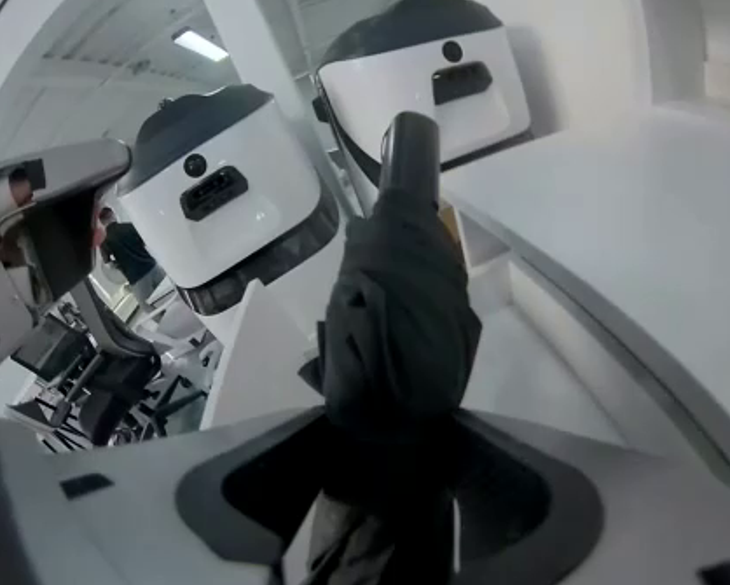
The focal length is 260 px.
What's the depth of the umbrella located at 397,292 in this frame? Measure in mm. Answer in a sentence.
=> In camera coordinates, the umbrella located at 397,292 has a depth of 96 mm.
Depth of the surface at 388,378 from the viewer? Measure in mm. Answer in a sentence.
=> Relative to the camera, the surface at 388,378 sits at a depth of 93 mm.
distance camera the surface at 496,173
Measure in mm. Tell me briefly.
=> The depth at the surface at 496,173 is 215 mm.
